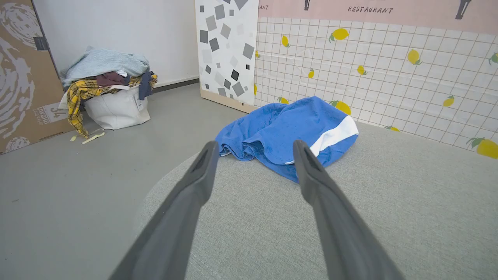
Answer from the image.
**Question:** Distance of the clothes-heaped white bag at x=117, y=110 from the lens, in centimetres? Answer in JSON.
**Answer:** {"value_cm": 112.4}

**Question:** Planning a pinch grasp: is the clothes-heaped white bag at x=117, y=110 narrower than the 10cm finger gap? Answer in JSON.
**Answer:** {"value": false}

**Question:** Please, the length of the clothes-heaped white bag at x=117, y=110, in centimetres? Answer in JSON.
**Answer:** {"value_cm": 34.4}

